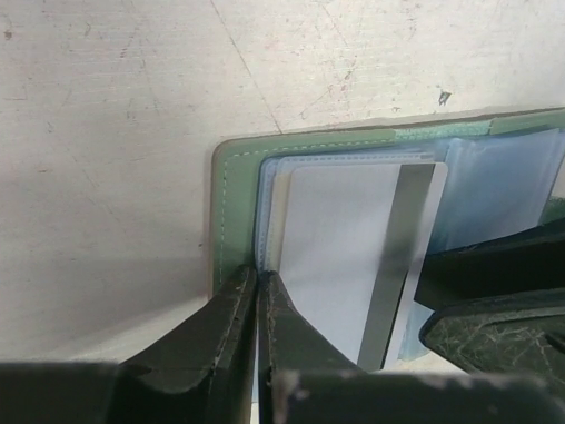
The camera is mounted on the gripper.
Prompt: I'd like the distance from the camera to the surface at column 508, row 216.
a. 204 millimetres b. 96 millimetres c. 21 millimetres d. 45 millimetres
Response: a

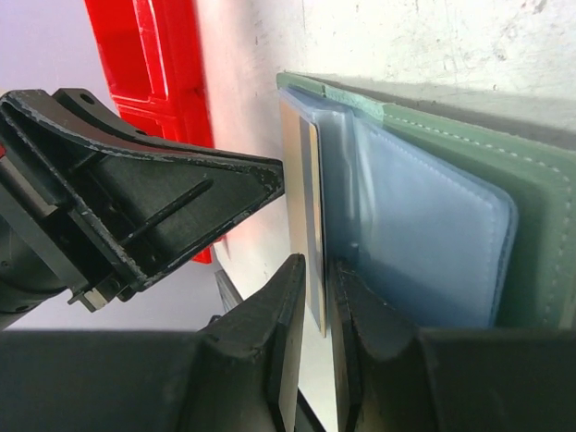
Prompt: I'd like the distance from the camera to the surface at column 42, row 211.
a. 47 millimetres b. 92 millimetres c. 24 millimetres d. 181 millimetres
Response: d

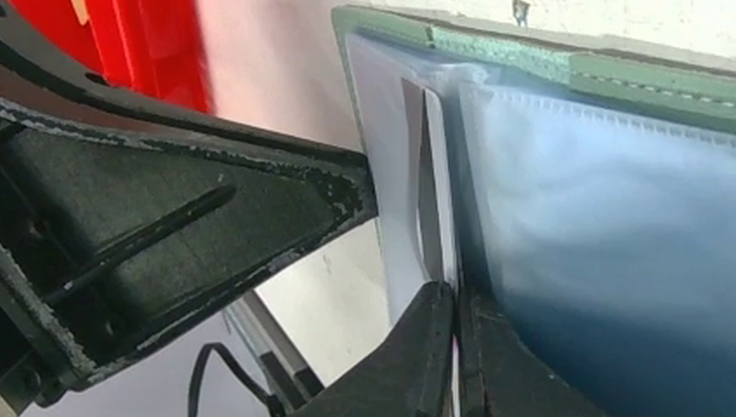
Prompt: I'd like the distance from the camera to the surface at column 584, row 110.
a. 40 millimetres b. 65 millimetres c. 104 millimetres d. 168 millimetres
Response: c

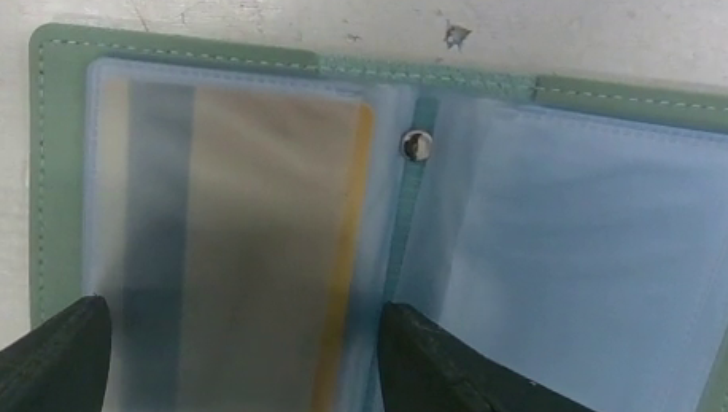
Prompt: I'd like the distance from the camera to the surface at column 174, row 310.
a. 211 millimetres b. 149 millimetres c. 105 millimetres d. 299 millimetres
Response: b

